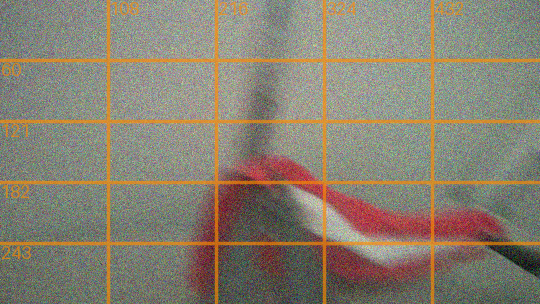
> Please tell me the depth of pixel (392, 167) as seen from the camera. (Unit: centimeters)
71.2 cm.
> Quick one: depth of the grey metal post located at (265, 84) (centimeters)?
45.7 cm.
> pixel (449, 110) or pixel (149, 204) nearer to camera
Pixel (149, 204).
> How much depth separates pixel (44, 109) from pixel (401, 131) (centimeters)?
29.7 cm.
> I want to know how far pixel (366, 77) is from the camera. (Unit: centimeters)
51.4 cm.
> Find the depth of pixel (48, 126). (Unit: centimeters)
35.5 cm.
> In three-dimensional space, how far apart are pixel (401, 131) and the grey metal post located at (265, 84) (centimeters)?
46.4 cm.
